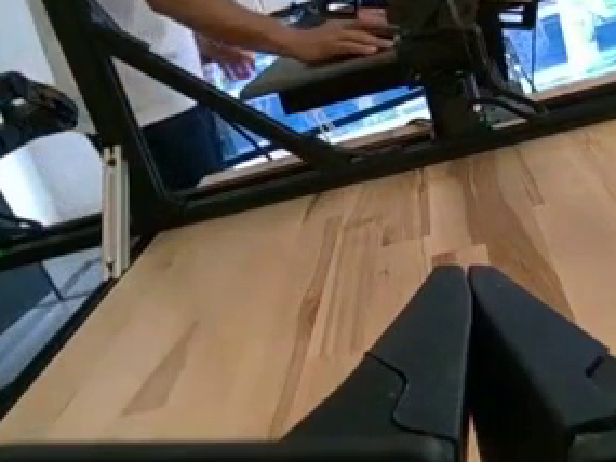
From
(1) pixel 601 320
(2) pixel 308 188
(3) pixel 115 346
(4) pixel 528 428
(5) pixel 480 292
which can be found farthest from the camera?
(2) pixel 308 188

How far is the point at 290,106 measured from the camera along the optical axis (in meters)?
1.182

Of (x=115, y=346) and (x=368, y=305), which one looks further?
(x=115, y=346)

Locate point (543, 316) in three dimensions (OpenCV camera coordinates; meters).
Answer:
(0.029, 0.010, 0.084)

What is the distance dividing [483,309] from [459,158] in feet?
2.261

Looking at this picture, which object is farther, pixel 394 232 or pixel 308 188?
pixel 308 188

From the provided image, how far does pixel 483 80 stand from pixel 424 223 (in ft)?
0.692

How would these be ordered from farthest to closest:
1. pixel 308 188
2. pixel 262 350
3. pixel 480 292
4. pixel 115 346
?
pixel 308 188
pixel 115 346
pixel 262 350
pixel 480 292

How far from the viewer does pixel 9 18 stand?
3342 millimetres

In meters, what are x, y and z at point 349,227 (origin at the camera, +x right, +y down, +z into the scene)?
(0.041, -0.003, 0.668)

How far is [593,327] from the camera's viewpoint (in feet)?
1.313

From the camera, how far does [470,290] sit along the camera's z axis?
0.305 feet

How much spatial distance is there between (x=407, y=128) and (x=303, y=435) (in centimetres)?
80.4

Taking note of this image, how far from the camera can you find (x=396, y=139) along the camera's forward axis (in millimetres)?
815

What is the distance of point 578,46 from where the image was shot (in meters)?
2.394

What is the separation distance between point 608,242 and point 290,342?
0.776ft

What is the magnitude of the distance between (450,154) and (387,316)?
314 mm

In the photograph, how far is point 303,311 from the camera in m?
0.541

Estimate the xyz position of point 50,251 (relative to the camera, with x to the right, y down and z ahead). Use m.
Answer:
(-0.301, 0.023, 0.889)

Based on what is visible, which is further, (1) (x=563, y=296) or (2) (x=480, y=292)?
(1) (x=563, y=296)

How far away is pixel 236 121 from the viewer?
2.548 ft

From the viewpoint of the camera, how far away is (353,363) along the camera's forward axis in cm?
45.5
